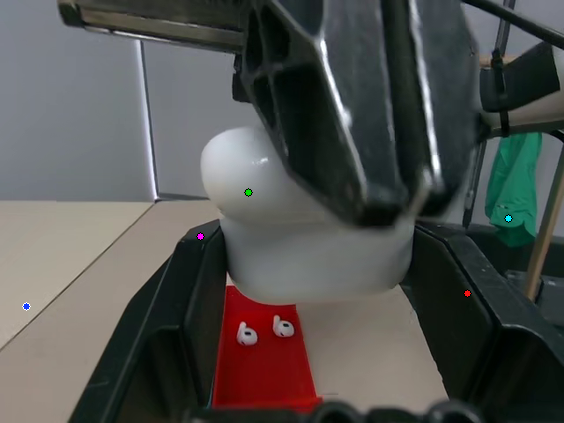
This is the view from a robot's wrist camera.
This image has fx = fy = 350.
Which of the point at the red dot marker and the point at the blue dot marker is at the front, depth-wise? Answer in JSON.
{"result": "point at the red dot marker"}
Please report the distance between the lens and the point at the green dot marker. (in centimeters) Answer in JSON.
{"result_cm": 7.2}
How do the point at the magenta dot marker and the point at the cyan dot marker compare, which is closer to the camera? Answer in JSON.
{"result": "point at the magenta dot marker"}
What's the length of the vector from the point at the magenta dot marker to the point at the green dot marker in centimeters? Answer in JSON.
{"result_cm": 2.0}
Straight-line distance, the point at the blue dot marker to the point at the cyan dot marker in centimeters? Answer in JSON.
{"result_cm": 99.4}
